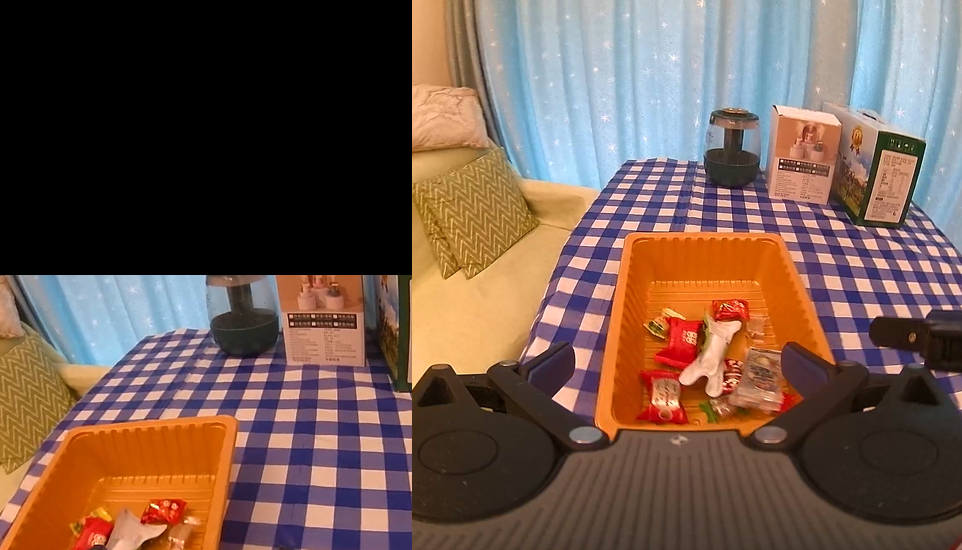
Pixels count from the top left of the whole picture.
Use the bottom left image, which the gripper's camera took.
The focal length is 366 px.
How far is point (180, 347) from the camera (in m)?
0.74
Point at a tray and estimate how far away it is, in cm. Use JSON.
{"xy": [153, 424], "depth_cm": 41.8}
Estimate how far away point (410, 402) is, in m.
0.43
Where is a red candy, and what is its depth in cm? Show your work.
Pixel: (163, 511)
Edges: (143, 512), (185, 512)
Size in pixels = 185 − 143 = 42 px
Actual size ≈ 4.5 cm
Depth = focal length × actual size ÷ size in pixels = 366 × 4.5 ÷ 42 = 39.2 cm
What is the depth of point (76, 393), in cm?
131.7
